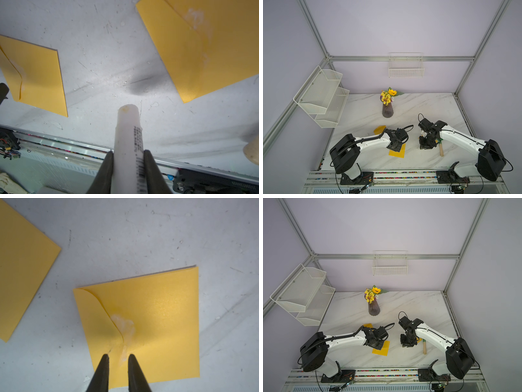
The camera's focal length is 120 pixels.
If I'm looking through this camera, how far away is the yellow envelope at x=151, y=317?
115 millimetres
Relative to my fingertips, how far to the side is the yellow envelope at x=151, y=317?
30 millimetres to the right
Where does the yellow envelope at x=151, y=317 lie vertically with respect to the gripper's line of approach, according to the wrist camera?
16 millimetres up
